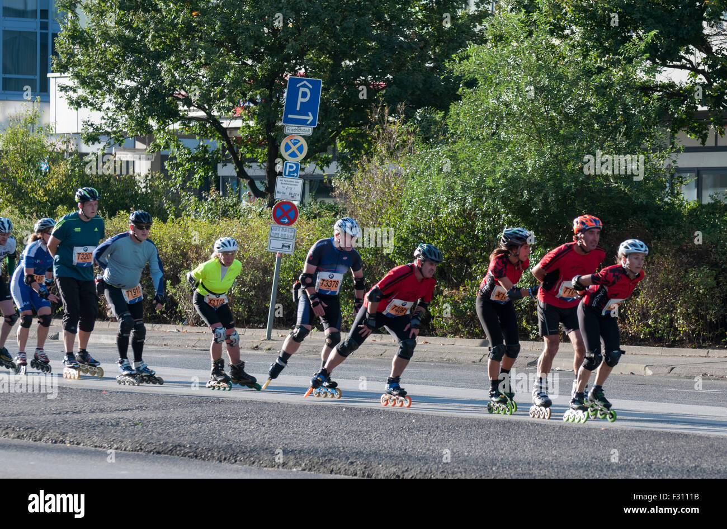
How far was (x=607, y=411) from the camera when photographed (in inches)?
303

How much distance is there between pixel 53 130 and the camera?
3403cm

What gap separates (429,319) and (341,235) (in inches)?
302

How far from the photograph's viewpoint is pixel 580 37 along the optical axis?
667 inches

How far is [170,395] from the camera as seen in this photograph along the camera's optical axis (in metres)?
8.90

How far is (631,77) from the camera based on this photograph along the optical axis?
14.9 meters

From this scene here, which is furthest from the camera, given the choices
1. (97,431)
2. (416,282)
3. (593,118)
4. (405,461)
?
(593,118)

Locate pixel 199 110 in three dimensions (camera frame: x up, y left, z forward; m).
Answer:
(4.67, 4.96, 26.27)

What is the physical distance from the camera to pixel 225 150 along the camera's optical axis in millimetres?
27609

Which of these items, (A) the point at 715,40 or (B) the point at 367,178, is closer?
(B) the point at 367,178

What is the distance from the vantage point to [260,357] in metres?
13.7

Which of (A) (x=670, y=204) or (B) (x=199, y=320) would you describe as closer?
(A) (x=670, y=204)

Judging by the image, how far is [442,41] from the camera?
1043 inches

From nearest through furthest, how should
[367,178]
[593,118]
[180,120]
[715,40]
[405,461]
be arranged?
1. [405,461]
2. [593,118]
3. [367,178]
4. [715,40]
5. [180,120]

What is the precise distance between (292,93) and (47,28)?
3764cm

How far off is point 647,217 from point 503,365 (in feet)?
24.4

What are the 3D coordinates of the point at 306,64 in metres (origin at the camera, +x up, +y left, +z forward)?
(5.34, 1.52, 23.16)

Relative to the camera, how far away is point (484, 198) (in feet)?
48.5

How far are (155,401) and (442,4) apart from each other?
20826 mm

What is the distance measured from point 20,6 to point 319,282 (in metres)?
44.7

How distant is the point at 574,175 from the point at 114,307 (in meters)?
7.79

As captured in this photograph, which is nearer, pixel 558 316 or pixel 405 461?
pixel 405 461

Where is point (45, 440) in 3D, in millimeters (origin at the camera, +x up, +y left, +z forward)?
(-1379, 2484, 6773)
